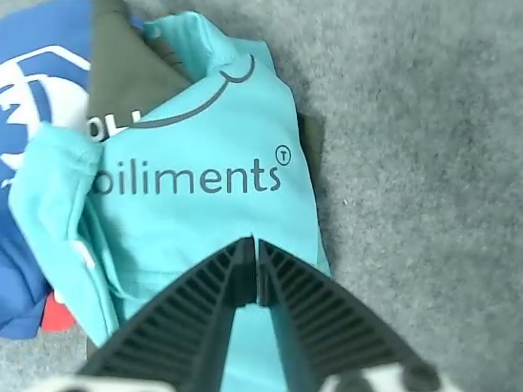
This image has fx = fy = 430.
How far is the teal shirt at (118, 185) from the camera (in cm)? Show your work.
Real size ≈ 15.8 cm
Edges: (16, 217), (296, 130)
Size in pixels = √((296 - 16)² + (217 - 130)²) = 293 px
Distance from the camera = focal length · real size / size in pixels = 430 · 15.8 / 293 = 23.2 cm
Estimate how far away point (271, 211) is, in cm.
23.5
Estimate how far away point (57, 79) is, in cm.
24.2
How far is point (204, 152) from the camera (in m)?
0.23
